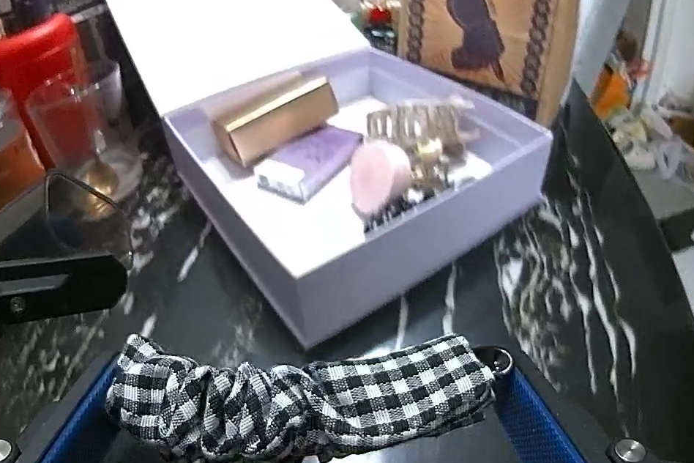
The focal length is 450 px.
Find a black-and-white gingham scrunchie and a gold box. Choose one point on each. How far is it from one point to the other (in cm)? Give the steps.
Black-and-white gingham scrunchie: pixel (243, 418), depth ≈ 8.2 cm
Gold box: pixel (296, 107), depth ≈ 37.0 cm
Offset across the image ≈ 13.5 cm
Depth offset = 37.0 - 8.2 = 28.8 cm
Total distance = √(offset across the image² + depth offset²) = √(13.5² + 28.8²) = 31.8 cm
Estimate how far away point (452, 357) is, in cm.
9.1
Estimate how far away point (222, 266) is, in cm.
30.3
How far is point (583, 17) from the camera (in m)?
0.503
